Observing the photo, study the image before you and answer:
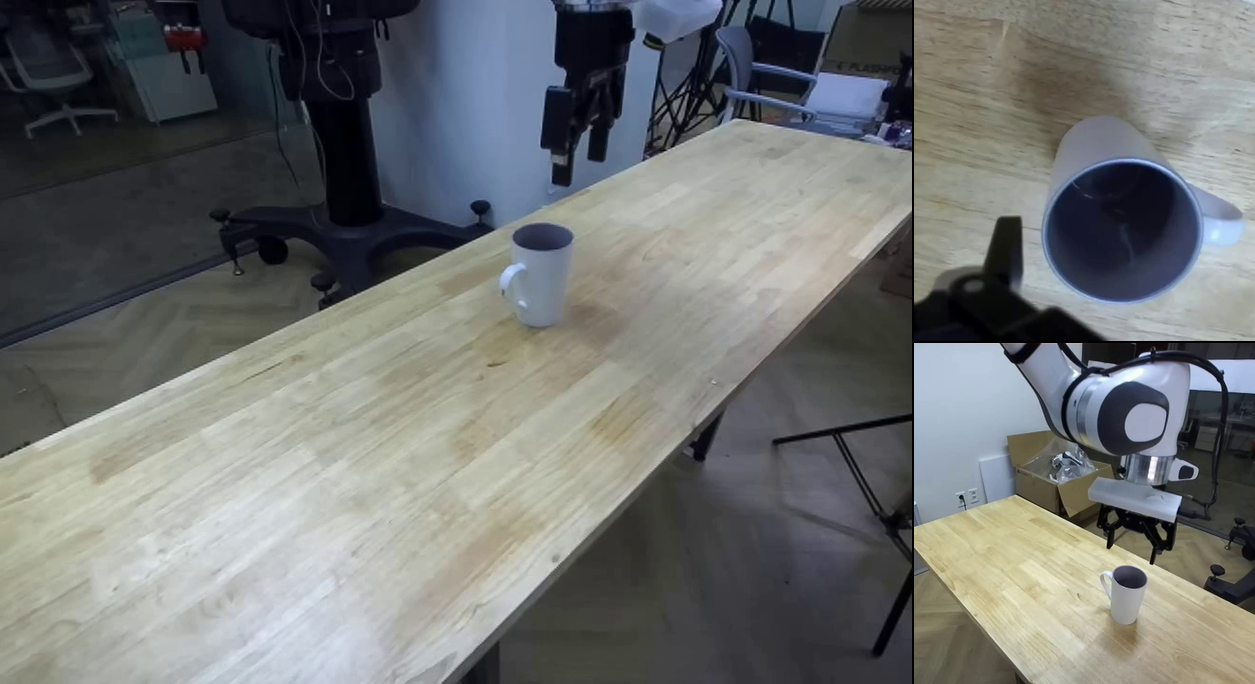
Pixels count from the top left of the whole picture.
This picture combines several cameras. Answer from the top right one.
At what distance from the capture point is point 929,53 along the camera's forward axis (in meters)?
0.356

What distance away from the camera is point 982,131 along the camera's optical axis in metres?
0.375

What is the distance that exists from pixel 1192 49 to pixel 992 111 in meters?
0.149

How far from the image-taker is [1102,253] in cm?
32.0

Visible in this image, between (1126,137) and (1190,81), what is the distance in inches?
3.46

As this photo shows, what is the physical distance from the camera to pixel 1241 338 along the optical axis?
17.58 inches

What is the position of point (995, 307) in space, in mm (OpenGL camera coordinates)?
(-19, -29, -107)

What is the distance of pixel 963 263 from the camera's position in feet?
1.344

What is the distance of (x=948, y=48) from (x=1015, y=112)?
65 mm

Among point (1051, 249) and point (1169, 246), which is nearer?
point (1051, 249)

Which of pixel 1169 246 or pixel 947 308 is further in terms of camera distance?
pixel 1169 246

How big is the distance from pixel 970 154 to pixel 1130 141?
5.42 inches

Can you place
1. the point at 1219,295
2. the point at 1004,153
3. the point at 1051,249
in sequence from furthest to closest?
the point at 1219,295 → the point at 1004,153 → the point at 1051,249

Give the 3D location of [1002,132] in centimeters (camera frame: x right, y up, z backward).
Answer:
(-6.1, 2.8, -37.6)

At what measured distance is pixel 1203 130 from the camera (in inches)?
15.06

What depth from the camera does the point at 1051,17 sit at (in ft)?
1.155

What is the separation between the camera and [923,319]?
111 mm
